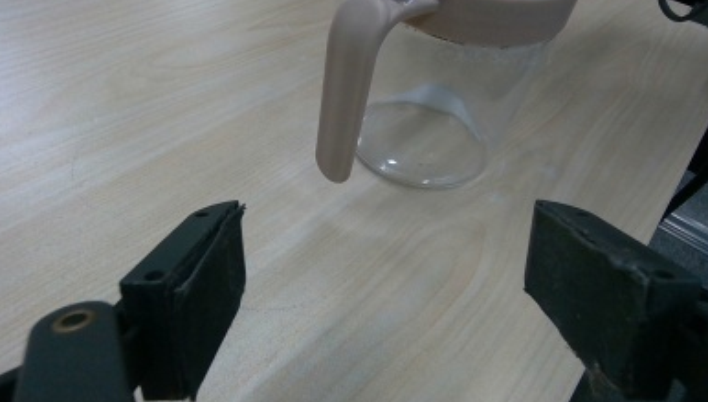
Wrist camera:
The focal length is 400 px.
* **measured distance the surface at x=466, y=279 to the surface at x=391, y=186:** 2.2 in
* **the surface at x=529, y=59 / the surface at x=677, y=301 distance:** 4.2 in
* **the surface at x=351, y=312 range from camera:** 5.9 in
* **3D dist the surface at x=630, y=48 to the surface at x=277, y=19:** 10.7 in
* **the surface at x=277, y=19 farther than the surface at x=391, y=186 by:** 3.5 in
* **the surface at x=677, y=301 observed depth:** 2.6 in
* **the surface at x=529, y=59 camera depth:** 5.8 in
